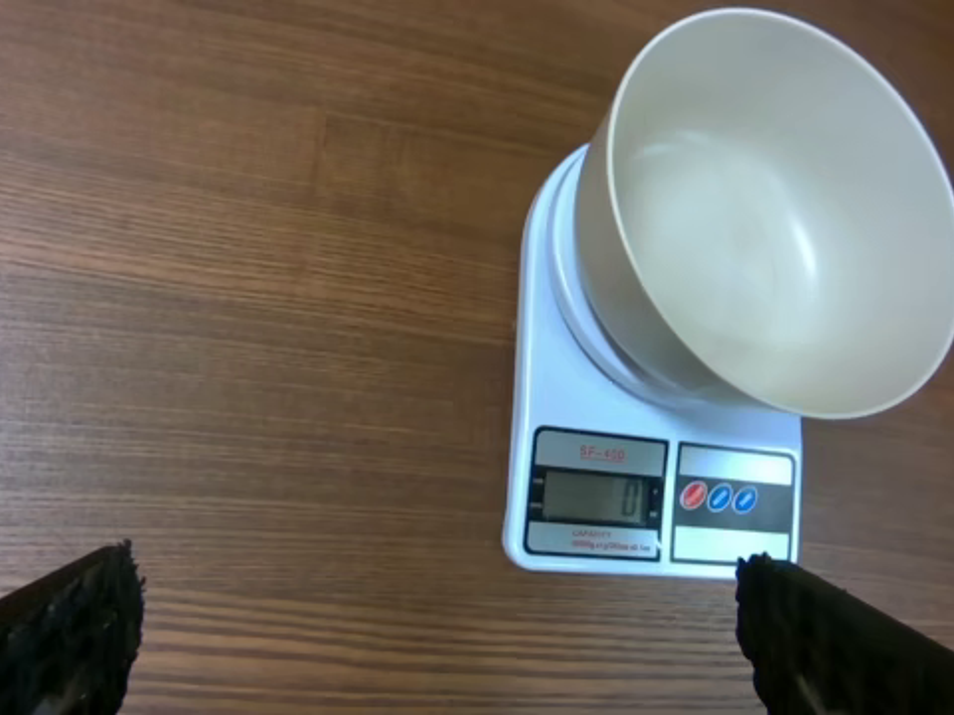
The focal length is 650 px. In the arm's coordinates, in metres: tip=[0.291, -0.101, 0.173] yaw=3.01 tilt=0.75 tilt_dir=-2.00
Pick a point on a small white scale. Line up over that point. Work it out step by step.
Small white scale: at (654, 493)
Where the gripper would land: (333, 547)
Offset right in the image: about 0.142 m
Offset up in the image: about 0.024 m
Image right, in the arm's axes = (cos(yaw), sin(yaw)) = (cos(3.01), sin(3.01)) = (-0.991, 0.131)
Image up, in the arm's axes = (-sin(yaw), cos(yaw)) = (-0.131, -0.991)
Move = offset right * image right + offset up * image up = 0.142 * (-0.991, 0.131) + 0.024 * (-0.131, -0.991) = (-0.144, -0.005) m
Target = tip + move = (0.291, -0.101) + (-0.144, -0.005) = (0.147, -0.106) m
Distance to move = sqrt((-0.144)^2 + (-0.005)^2) = 0.144 m
Lined up before moving (within 0.02 m)? 0.144 >= 0.02, so no
